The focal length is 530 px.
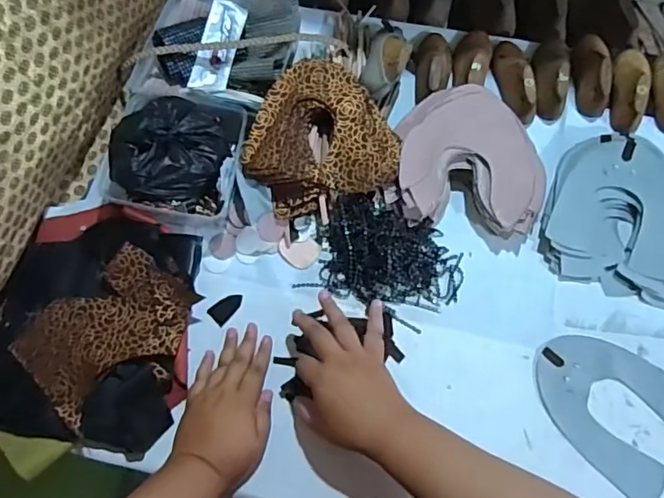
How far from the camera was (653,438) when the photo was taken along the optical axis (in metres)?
0.609

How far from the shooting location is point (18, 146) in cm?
52.9

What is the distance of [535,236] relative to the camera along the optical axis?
69.1cm

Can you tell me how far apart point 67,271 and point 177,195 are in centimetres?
16.7

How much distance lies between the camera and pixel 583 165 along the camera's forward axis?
0.694m

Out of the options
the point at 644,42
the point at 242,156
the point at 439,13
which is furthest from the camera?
the point at 644,42

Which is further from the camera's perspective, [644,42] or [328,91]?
[644,42]

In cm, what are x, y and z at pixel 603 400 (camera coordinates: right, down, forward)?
(30.3, 16.8, 62.2)

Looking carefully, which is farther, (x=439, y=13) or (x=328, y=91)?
(x=439, y=13)

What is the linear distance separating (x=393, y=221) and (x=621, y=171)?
0.992 feet

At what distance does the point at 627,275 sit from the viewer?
2.177 feet

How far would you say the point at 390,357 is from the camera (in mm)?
632

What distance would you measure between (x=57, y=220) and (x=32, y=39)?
0.254 metres

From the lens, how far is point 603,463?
1.966 feet

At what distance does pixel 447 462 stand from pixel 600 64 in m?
0.578

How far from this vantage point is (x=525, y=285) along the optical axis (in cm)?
66.6

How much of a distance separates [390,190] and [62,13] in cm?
42.3

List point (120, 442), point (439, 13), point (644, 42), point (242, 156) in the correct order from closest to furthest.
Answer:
point (120, 442) < point (242, 156) < point (439, 13) < point (644, 42)

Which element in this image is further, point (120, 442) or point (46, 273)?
point (46, 273)

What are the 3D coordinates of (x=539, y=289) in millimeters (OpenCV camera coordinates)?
(253, 48, 664)

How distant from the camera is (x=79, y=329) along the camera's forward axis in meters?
0.604

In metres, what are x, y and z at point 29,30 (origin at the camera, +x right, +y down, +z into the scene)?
(-0.301, -0.217, 0.491)

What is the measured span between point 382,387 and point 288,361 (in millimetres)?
158
